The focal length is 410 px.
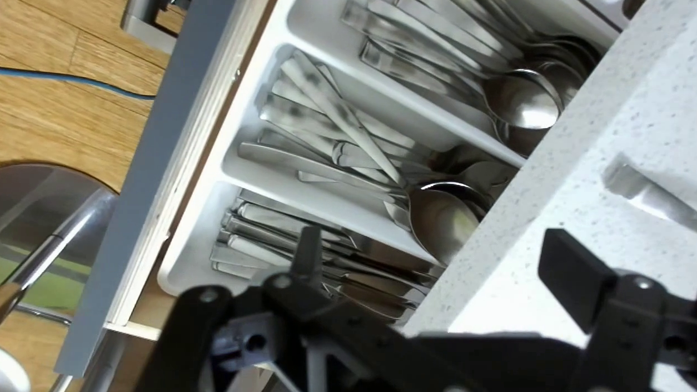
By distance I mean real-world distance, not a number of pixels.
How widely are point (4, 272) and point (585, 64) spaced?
149.6 centimetres

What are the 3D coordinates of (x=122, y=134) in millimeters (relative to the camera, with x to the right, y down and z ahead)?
(-586, -159, 1063)

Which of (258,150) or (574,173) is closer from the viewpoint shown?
(574,173)

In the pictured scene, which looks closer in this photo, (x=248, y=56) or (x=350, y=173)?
(x=248, y=56)

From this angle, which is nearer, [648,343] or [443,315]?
[648,343]

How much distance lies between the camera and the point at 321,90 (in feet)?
1.093

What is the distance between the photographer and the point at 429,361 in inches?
3.00

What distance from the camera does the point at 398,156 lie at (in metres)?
0.363

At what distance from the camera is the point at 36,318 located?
1253 millimetres

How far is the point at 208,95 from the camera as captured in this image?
12.05 inches

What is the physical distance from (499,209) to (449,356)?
19.9cm

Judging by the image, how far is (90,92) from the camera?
100.7 cm

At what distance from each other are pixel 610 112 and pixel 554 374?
0.189 meters

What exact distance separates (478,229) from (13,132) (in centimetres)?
119.7

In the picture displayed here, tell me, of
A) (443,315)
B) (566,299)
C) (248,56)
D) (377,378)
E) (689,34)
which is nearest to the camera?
(377,378)

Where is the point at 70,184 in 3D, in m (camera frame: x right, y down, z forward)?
(-0.744, -0.031, 1.099)

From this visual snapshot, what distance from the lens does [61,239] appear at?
45.82 inches

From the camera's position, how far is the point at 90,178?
110.1 cm

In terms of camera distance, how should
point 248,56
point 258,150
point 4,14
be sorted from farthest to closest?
1. point 4,14
2. point 258,150
3. point 248,56

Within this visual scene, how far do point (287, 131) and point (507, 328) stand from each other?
0.747ft

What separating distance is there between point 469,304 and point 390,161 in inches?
5.74

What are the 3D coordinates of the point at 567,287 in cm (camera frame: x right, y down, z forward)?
(7.5, 3.1, 13.9)

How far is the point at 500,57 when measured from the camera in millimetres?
324
